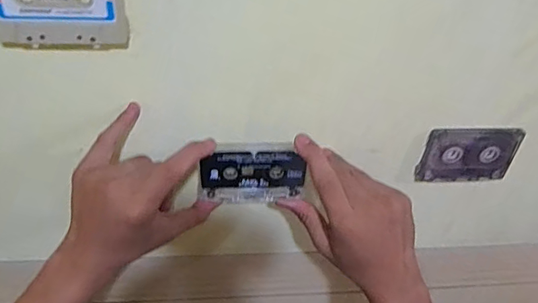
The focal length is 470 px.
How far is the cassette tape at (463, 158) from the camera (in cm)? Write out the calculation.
Endpoints: (414, 179), (525, 132)
Actual span ≈ 13.0 cm
Span in pixels = √((525 − 414)² + (179 − 132)²) = 121 px
Depth = focal length × actual span / span in pixels = 470 × 13.0 / 121 = 50.5 cm
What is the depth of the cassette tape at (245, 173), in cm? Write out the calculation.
Endpoints: (199, 173), (306, 173)
Actual span ≈ 9.9 cm
Span in pixels = 306 − 199 = 107 px
Depth = focal length × actual span / span in pixels = 470 × 9.9 / 107 = 43.5 cm
